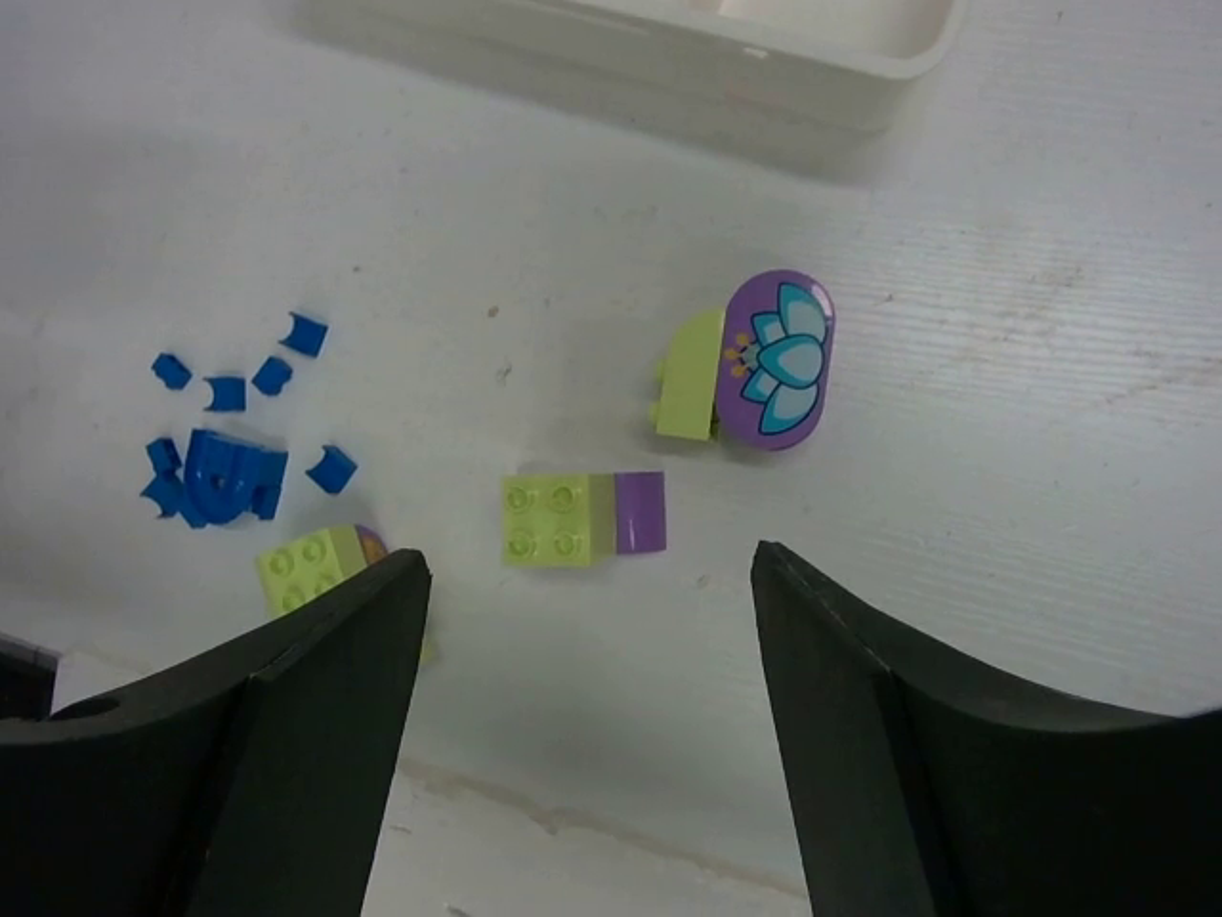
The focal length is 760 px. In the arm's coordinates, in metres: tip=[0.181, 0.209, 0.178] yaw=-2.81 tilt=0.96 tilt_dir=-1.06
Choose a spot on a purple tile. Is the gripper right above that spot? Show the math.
Purple tile: at (640, 512)
Where the gripper would land: (702, 535)
Gap right in the image ~ -0.023 m
Gap up in the image ~ 0.010 m
Image right, in the arm's axes = (cos(yaw), sin(yaw)) = (cos(-2.81), sin(-2.81)) = (-0.946, -0.326)
Image up, in the arm's axes = (-sin(yaw), cos(yaw)) = (0.326, -0.946)
Move = gap right * image right + gap up * image up = -0.023 * (-0.946, -0.326) + 0.010 * (0.326, -0.946) = (0.025, -0.002) m
New position = tip + move = (0.181, 0.209) + (0.025, -0.002) = (0.206, 0.207) m
Length of the move = sqrt(0.025**2 + (-0.002)**2) = 0.025 m
Lined up (within 0.02 m)? 0.025 >= 0.02, so no
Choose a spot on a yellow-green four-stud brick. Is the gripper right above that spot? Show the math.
Yellow-green four-stud brick: at (554, 520)
Where the gripper would land: (702, 535)
Gap right in the image ~ -0.042 m
Gap up in the image ~ 0.008 m
Image right, in the arm's axes = (cos(yaw), sin(yaw)) = (cos(-2.81), sin(-2.81)) = (-0.946, -0.326)
Image up, in the arm's axes = (-sin(yaw), cos(yaw)) = (0.326, -0.946)
Move = gap right * image right + gap up * image up = -0.042 * (-0.946, -0.326) + 0.008 * (0.326, -0.946) = (0.042, 0.006) m
New position = tip + move = (0.181, 0.209) + (0.042, 0.006) = (0.223, 0.215) m
Length of the move = sqrt(0.042**2 + 0.006**2) = 0.042 m
Lined up (within 0.02 m)? 0.042 >= 0.02, so no
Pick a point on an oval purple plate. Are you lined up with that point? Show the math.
Oval purple plate: at (779, 358)
Where the gripper would land: (702, 535)
Gap right in the image ~ 0.034 m
Gap up in the image ~ 0.064 m
Image right, in the arm's axes = (cos(yaw), sin(yaw)) = (cos(-2.81), sin(-2.81)) = (-0.946, -0.326)
Image up, in the arm's axes = (-sin(yaw), cos(yaw)) = (0.326, -0.946)
Move = gap right * image right + gap up * image up = 0.034 * (-0.946, -0.326) + 0.064 * (0.326, -0.946) = (-0.011, -0.072) m
New position = tip + move = (0.181, 0.209) + (-0.011, -0.072) = (0.170, 0.137) m
Length of the move = sqrt((-0.011)**2 + (-0.072)**2) = 0.073 m
Lined up (within 0.02 m)? 0.073 >= 0.02, so no
